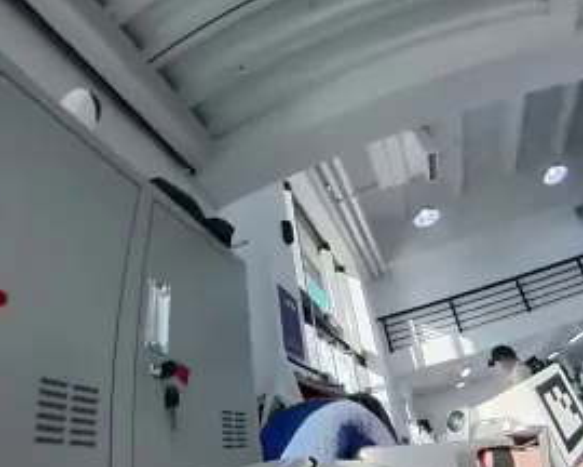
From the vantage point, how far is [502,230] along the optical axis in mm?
5468

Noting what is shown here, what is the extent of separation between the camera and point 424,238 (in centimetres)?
587.6

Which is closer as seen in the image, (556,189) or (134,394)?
(134,394)

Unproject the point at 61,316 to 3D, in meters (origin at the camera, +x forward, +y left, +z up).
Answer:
(0.297, 0.243, -0.078)

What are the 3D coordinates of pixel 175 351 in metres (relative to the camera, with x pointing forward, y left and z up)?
(0.435, 0.169, -0.165)

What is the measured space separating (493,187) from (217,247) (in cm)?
628.2

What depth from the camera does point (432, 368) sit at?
494.3cm

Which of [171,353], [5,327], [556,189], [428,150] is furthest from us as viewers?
[556,189]

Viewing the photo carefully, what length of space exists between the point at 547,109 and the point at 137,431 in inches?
235.83

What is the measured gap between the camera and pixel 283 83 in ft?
5.03

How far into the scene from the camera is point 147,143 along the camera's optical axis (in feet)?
4.49

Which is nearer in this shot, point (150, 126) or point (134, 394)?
point (134, 394)

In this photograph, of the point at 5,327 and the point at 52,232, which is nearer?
the point at 5,327

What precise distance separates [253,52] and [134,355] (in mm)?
1417

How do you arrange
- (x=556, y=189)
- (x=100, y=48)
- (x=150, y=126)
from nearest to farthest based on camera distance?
(x=100, y=48) < (x=150, y=126) < (x=556, y=189)

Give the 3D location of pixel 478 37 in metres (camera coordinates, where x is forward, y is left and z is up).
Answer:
(1.285, -0.808, 0.913)

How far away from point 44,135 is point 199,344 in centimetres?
37.0

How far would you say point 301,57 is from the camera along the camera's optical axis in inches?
57.32

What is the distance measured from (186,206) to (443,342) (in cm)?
561.3

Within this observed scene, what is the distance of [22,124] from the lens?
33.6cm

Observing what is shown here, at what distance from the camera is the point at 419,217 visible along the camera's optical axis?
566.8 cm

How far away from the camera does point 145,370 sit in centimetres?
36.8

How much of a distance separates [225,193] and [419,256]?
502.9 cm
